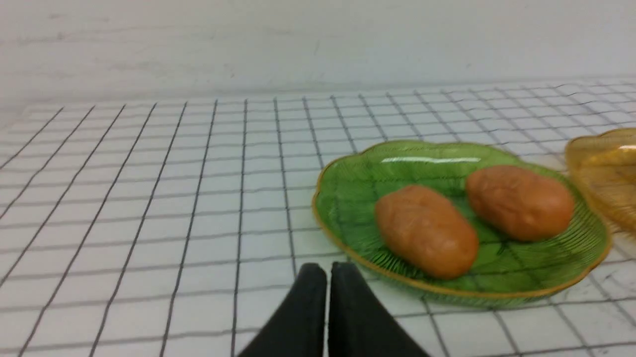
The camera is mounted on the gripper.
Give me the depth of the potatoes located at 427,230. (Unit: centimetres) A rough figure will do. Around 34 cm.
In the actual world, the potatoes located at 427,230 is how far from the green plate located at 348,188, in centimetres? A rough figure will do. About 14 cm, straight-line.
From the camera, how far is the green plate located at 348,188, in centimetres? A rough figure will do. About 46 cm from the camera.
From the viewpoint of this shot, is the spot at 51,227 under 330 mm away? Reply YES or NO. NO
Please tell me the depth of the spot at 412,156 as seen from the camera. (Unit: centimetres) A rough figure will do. Approximately 50 cm.
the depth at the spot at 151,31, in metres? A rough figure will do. Looks like 0.67 m.
